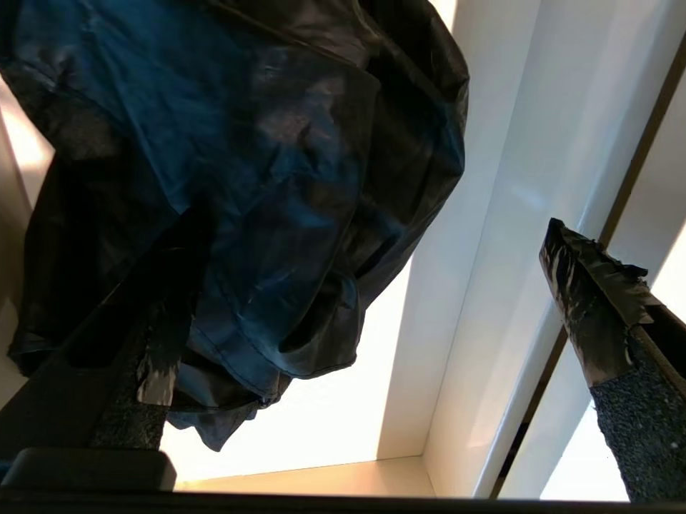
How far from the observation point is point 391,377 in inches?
12.16

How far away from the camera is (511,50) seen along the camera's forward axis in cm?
19.6

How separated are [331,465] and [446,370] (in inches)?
4.58

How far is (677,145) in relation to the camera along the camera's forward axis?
0.12m

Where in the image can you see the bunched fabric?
(277, 178)

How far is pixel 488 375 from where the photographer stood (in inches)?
10.08

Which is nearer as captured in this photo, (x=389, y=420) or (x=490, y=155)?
(x=490, y=155)

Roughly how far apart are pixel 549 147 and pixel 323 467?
272 millimetres

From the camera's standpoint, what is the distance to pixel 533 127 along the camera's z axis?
19.9cm

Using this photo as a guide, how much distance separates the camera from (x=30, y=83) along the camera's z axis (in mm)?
99

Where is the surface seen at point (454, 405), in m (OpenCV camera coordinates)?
(0.073, 0.097, 0.300)

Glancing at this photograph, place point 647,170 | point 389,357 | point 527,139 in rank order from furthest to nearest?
point 389,357, point 527,139, point 647,170

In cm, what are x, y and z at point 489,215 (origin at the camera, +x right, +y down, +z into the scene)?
(7.7, -2.2, 24.5)

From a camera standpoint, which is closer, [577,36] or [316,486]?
[577,36]

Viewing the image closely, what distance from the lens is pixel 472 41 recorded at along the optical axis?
0.633 feet

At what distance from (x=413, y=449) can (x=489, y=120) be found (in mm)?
254

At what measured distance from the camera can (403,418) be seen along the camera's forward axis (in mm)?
335

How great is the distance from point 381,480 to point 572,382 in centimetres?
22.8
